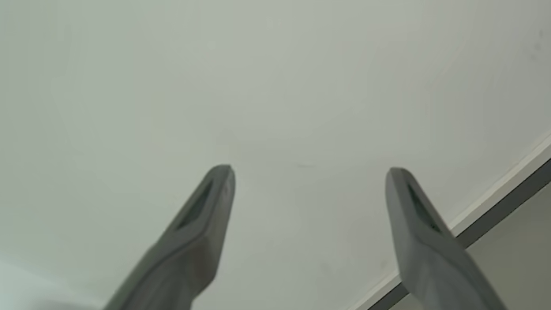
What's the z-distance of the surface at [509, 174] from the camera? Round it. 25 in.
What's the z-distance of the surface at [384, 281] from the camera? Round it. 32 in.
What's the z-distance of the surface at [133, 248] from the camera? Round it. 33 in.
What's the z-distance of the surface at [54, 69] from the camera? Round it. 24 in.
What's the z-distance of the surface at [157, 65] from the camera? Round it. 23 in.
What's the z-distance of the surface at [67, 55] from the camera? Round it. 24 in.
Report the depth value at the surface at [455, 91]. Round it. 22 in.
